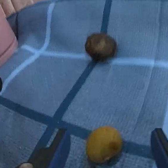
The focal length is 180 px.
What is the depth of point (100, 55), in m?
0.213
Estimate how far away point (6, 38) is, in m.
0.274
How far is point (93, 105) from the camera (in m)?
0.175
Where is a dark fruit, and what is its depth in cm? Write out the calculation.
Pixel: (100, 46)
Edges: (84, 47), (117, 47)
Span in pixels = 117 − 84 = 33 px
Real span ≈ 4.0 cm
Depth = focal length × real span / span in pixels = 180 × 4.0 / 33 = 21.8 cm
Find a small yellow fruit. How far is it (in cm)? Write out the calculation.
Pixel: (103, 144)
Edges: (85, 151), (121, 138)
Span in pixels = √((121 − 85)² + (151 − 138)²) = 38 px
Real span ≈ 2.8 cm
Depth = focal length × real span / span in pixels = 180 × 2.8 / 38 = 13.3 cm
